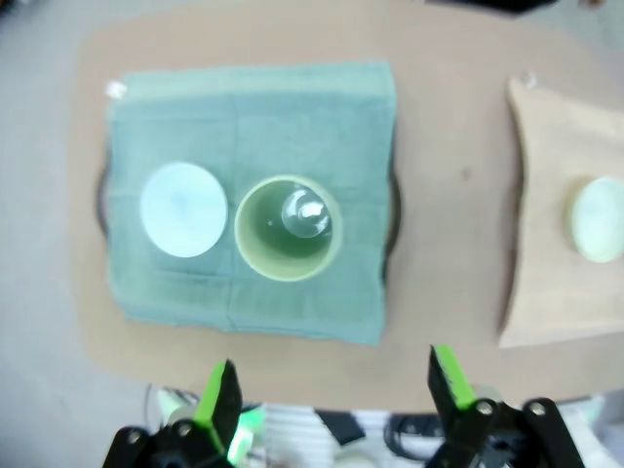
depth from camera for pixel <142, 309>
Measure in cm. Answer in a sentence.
Pixel <142, 309> is at a depth of 44.5 cm.
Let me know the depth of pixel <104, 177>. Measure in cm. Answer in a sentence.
Looking through the camera, pixel <104, 177> is about 42.5 cm away.
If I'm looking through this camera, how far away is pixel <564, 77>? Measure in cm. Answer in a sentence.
Measured from the camera, pixel <564, 77> is 40.7 cm away.
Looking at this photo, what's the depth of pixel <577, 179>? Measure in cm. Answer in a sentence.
Pixel <577, 179> sits 40.9 cm from the camera.
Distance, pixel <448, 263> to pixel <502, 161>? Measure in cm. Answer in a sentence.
The segment joining pixel <448, 263> and pixel <502, 161> has a length of 16.8 cm.
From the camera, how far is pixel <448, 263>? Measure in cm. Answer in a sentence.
Pixel <448, 263> has a depth from the camera of 46.7 cm.
